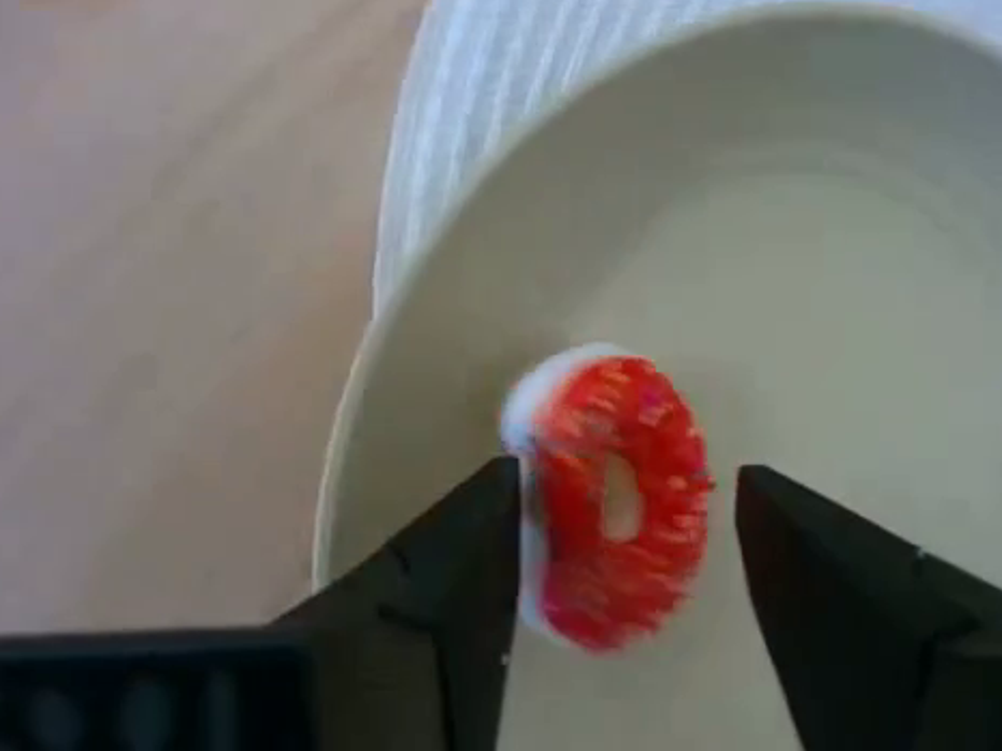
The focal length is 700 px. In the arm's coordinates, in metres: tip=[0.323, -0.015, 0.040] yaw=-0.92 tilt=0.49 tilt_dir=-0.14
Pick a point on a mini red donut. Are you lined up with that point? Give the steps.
Mini red donut: at (596, 407)
Spot straight below the gripper: (639, 493)
Error right in the picture ≈ -0.007 m
Error up in the picture ≈ 0.014 m
Picture right, in the arm's axes = (cos(yaw), sin(yaw)) = (cos(-0.92), sin(-0.92)) = (0.606, -0.796)
Picture up, in the arm's axes = (-sin(yaw), cos(yaw)) = (0.796, 0.606)
Move = error right · picture right + error up · picture up = -0.007 · (0.606, -0.796) + 0.014 · (0.796, 0.606) = (0.007, 0.014) m
New position = tip + move = (0.323, -0.015) + (0.007, 0.014) = (0.330, -0.001) m
Length of the move = √(0.007² + 0.014²) = 0.016 m
Lined up (within 0.02 m)? 0.016 < 0.02, so yes
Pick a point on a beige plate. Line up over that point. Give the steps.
Beige plate: at (816, 211)
Spot straight below the gripper: (639, 493)
Error right in the picture ≈ 0.052 m
Error up in the picture ≈ 0.052 m
Picture right, in the arm's axes = (cos(yaw), sin(yaw)) = (cos(-0.92), sin(-0.92)) = (0.606, -0.796)
Picture up, in the arm's axes = (-sin(yaw), cos(yaw)) = (0.796, 0.606)
Move = error right · picture right + error up · picture up = 0.052 · (0.606, -0.796) + 0.052 · (0.796, 0.606) = (0.073, -0.010) m
New position = tip + move = (0.323, -0.015) + (0.073, -0.010) = (0.396, -0.025) m
Length of the move = √(0.073² + (-0.010)²) = 0.074 m
Lined up to begin with (within 0.02 m)? 0.074 ≥ 0.02, so no
